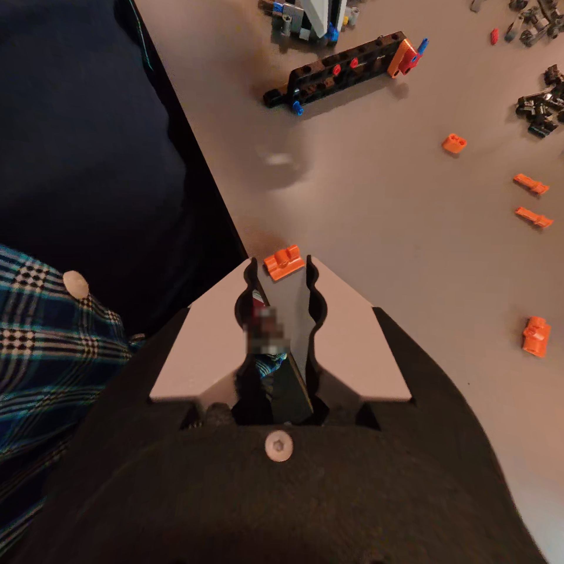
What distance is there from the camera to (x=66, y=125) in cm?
10.2

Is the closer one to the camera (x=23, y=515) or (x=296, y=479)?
(x=296, y=479)

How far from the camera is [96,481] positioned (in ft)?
0.155

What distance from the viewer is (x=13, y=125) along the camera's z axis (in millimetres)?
89

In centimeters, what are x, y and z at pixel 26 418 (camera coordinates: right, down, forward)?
(-7.8, 4.2, 7.2)

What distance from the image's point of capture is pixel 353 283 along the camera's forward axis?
0.532 ft

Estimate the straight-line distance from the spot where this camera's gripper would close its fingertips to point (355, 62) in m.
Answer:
0.157

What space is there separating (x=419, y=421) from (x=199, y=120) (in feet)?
0.704

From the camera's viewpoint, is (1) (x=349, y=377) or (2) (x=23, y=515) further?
(2) (x=23, y=515)

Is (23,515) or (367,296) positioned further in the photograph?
(367,296)

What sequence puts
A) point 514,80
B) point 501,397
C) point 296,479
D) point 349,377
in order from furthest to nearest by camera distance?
point 514,80
point 501,397
point 349,377
point 296,479

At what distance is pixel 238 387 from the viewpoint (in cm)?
7.1

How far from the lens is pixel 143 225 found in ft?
0.450

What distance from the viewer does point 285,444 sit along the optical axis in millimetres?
52

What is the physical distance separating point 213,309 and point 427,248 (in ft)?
0.527

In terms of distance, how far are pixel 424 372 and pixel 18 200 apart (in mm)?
152

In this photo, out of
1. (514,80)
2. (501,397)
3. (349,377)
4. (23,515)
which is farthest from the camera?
(514,80)

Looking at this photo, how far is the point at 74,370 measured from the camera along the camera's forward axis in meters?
0.081

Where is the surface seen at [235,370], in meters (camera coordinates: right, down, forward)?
(-0.014, 0.026, 0.069)

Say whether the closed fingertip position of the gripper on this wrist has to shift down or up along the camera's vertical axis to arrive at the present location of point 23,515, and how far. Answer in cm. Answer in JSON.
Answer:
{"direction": "down", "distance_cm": 10.3}

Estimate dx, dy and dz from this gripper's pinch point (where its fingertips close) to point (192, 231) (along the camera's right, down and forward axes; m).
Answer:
(-0.066, -0.022, 0.020)

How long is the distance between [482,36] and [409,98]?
11.9 cm

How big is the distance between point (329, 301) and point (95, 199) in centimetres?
11.8

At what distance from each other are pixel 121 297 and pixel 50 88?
98mm

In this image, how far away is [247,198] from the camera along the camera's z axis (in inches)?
6.56

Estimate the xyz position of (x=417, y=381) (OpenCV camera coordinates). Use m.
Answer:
(0.038, 0.028, 0.067)

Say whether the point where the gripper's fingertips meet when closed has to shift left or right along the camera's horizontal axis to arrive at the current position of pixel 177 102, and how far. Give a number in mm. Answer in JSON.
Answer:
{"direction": "left", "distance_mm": 79}
